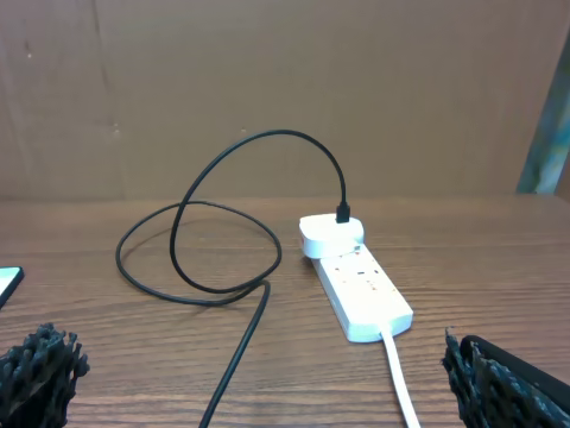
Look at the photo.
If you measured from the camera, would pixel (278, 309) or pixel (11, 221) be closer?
pixel (278, 309)
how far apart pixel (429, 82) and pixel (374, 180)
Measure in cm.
16.7
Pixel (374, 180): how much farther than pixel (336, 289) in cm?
26.2
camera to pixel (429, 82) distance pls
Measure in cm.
57.9
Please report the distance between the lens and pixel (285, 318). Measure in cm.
37.5
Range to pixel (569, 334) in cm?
36.8
